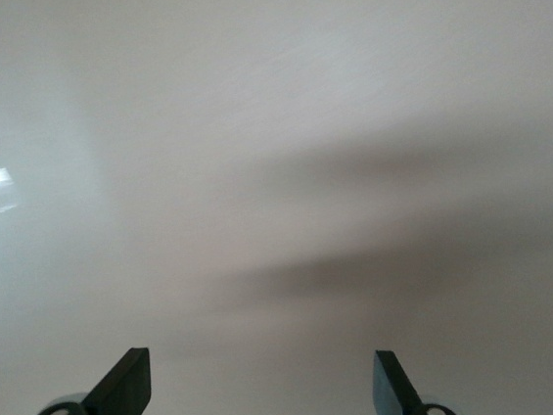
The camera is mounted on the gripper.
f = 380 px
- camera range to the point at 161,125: 26.2 centimetres
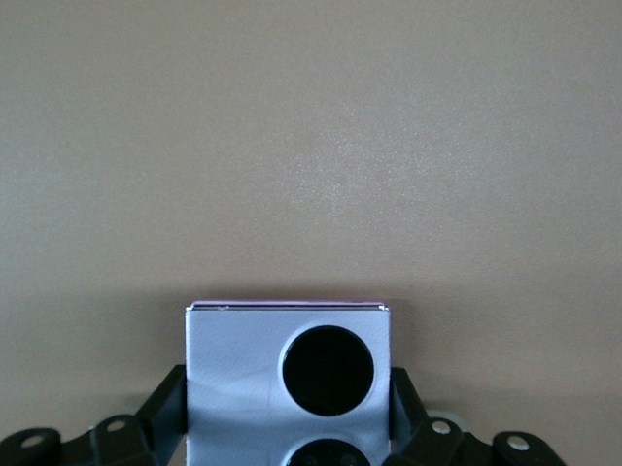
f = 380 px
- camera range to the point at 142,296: 15.1 centimetres
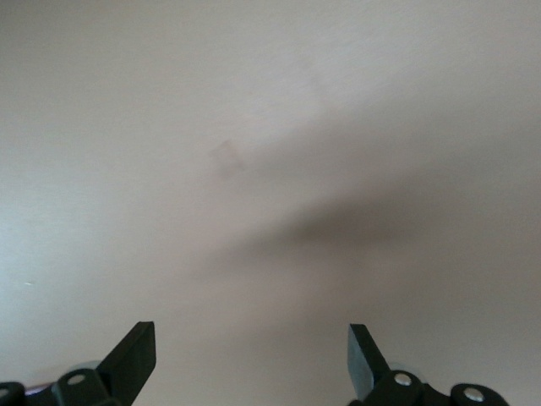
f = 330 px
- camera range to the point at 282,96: 26.7 centimetres
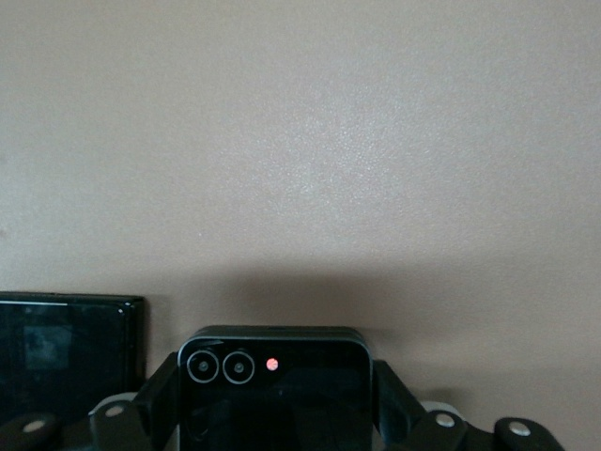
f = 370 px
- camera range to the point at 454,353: 14.3 centimetres
